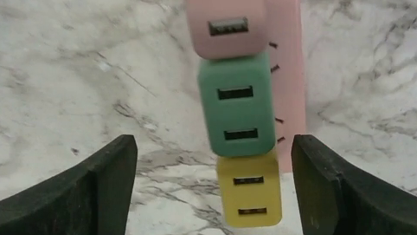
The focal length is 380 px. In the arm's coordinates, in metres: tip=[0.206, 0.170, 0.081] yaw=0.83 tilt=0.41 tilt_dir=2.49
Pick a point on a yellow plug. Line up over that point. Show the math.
Yellow plug: pixel (249, 191)
Going straight down, the gripper lands at: (215, 142)
Error right in the image ≈ 0.013 m
Error up in the image ≈ -0.022 m
Image right, in the arm's axes = (cos(yaw), sin(yaw)) = (cos(0.83), sin(0.83)) = (0.675, 0.738)
Image up, in the arm's axes = (-sin(yaw), cos(yaw)) = (-0.738, 0.675)
Move = error right × image right + error up × image up = 0.013 × (0.675, 0.738) + (-0.022) × (-0.738, 0.675) = (0.025, -0.005) m
Goal = tip + move = (0.206, 0.170) + (0.025, -0.005) = (0.231, 0.165) m
Distance to move = √(0.025² + (-0.005)²) = 0.025 m
Lined up already (within 0.02 m)? 0.025 ≥ 0.02, so no
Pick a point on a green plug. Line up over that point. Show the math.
Green plug: pixel (237, 106)
Going straight down, the gripper lands at: (215, 142)
Error right in the image ≈ 0.008 m
Error up in the image ≈ 0.019 m
Image right, in the arm's axes = (cos(yaw), sin(yaw)) = (cos(0.83), sin(0.83)) = (0.675, 0.738)
Image up, in the arm's axes = (-sin(yaw), cos(yaw)) = (-0.738, 0.675)
Move = error right × image right + error up × image up = 0.008 × (0.675, 0.738) + 0.019 × (-0.738, 0.675) = (-0.009, 0.019) m
Goal = tip + move = (0.206, 0.170) + (-0.009, 0.019) = (0.197, 0.189) m
Distance to move = √((-0.009)² + 0.019²) = 0.021 m
Lined up already (within 0.02 m)? 0.021 ≥ 0.02, so no
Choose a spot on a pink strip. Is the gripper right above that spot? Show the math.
Pink strip: pixel (287, 15)
Going straight down, the gripper lands at: (215, 142)
Error right in the image ≈ 0.029 m
Error up in the image ≈ 0.040 m
Image right, in the arm's axes = (cos(yaw), sin(yaw)) = (cos(0.83), sin(0.83)) = (0.675, 0.738)
Image up, in the arm's axes = (-sin(yaw), cos(yaw)) = (-0.738, 0.675)
Move = error right × image right + error up × image up = 0.029 × (0.675, 0.738) + 0.040 × (-0.738, 0.675) = (-0.010, 0.048) m
Goal = tip + move = (0.206, 0.170) + (-0.010, 0.048) = (0.196, 0.218) m
Distance to move = √((-0.010)² + 0.048²) = 0.049 m
Lined up (within 0.02 m)? 0.049 ≥ 0.02, so no
